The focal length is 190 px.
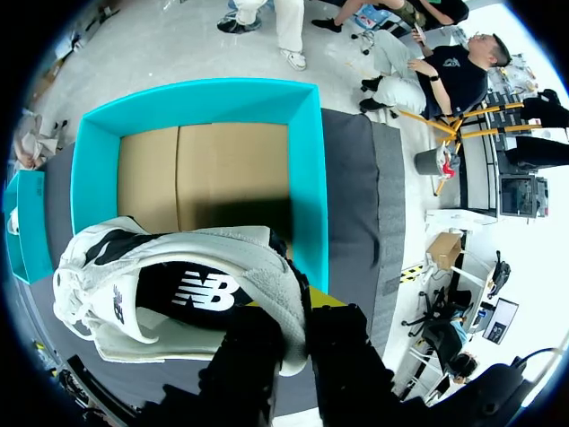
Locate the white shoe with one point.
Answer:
(176,294)

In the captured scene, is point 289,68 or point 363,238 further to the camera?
point 289,68

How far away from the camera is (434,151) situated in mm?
1148

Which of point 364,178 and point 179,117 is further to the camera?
point 364,178

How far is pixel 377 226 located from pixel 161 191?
1.526ft

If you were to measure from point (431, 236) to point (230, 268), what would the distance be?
6.873 ft

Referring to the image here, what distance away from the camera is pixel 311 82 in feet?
3.699

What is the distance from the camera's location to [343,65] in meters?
1.169

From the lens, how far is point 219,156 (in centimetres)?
31.1

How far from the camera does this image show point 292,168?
1.073ft

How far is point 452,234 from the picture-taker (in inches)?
54.90

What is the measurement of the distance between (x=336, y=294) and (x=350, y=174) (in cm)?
27.2

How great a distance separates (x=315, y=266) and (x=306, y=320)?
174 mm

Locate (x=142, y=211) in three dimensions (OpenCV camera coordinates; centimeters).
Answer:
(-26.8, -0.6, 28.1)

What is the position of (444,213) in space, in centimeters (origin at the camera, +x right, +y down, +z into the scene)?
(144.5, -1.5, 125.6)

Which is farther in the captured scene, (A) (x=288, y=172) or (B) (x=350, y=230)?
(B) (x=350, y=230)

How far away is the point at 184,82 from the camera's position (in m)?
0.168

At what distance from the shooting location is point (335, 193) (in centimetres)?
37.4
